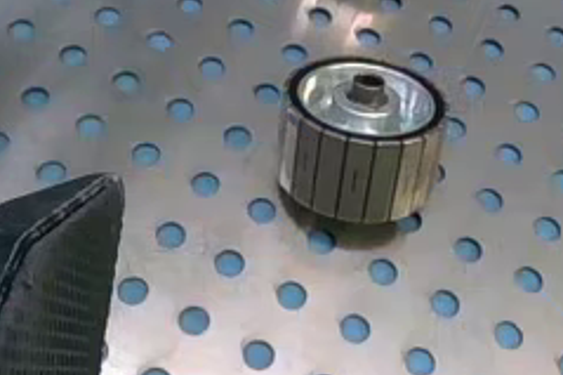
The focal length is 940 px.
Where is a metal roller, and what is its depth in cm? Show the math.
Position in the image: (359, 133)
Edge pixels: (280, 130), (439, 152)
Size in pixels = sqrt((439 - 280)^2 + (152 - 130)^2) = 161 px
Real size ≈ 3.4 cm
Distance from the camera = focal length * real size / size in pixels = 940 * 3.4 / 161 = 19.9 cm
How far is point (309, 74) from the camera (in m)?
0.208
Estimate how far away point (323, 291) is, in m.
0.203
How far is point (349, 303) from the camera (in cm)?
20.2
